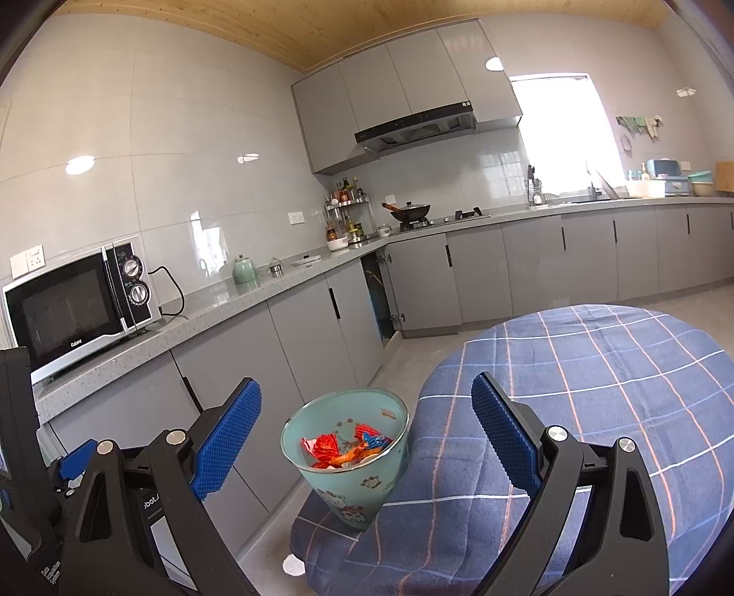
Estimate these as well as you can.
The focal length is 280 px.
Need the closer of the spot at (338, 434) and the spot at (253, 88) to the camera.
the spot at (338, 434)
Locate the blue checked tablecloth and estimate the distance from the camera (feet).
(596, 366), 1.1 ft
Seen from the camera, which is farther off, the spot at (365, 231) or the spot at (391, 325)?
the spot at (365, 231)
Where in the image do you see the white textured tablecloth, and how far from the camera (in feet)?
I can't see the white textured tablecloth here.
